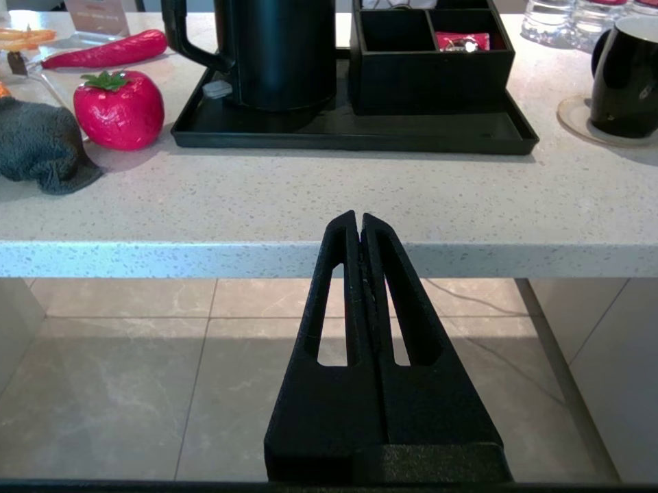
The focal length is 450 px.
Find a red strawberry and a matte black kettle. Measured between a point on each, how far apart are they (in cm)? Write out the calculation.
Red strawberry: at (117, 100), depth ≈ 39.5 cm
Matte black kettle: at (275, 33), depth ≈ 45.4 cm
Offset in the image plane ≈ 16.1 cm
Depth offset = 45.4 - 39.5 = 5.9 cm
Distance = sqrt(offset in the image plane^2 + depth offset^2) = sqrt(16.1^2 + 5.9^2) = 17.1 cm
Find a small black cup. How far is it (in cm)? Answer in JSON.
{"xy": [656, 52], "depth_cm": 40.2}
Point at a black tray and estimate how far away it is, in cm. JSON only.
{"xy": [489, 129], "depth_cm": 48.1}
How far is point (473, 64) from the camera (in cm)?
48.3
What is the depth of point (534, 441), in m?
1.143
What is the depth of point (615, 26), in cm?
43.5
